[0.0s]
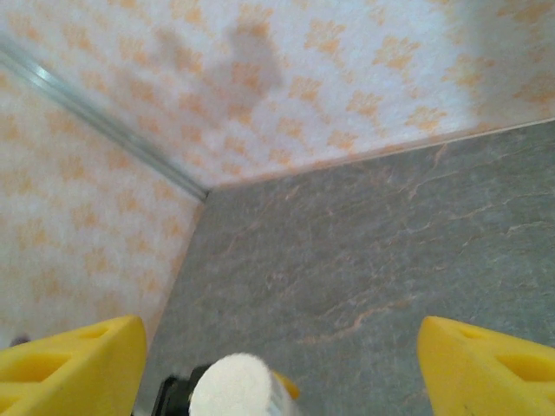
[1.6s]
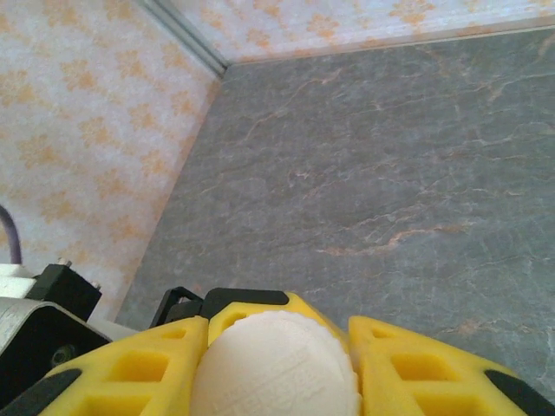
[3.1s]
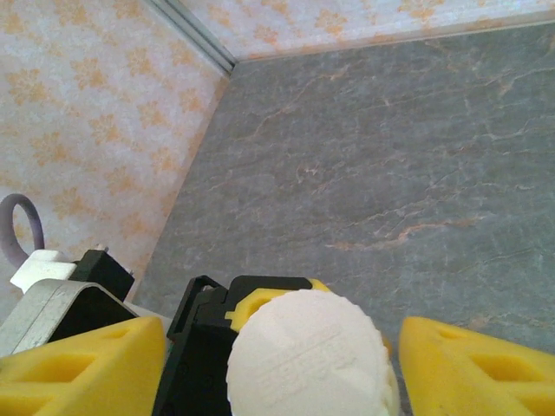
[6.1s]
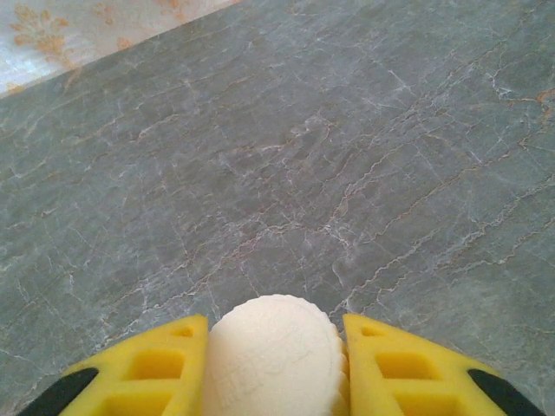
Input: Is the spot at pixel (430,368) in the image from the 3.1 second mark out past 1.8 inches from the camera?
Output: Yes.
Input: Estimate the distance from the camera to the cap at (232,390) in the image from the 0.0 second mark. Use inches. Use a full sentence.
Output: The depth of the cap at (232,390) in the image from the 0.0 second mark is 6.2 inches.
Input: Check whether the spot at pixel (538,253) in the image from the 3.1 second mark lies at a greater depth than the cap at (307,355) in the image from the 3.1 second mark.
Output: Yes.
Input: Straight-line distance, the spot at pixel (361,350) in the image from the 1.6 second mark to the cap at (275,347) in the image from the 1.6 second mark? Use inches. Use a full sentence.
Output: A straight line from the spot at pixel (361,350) in the image from the 1.6 second mark to the cap at (275,347) in the image from the 1.6 second mark would be 0.8 inches long.
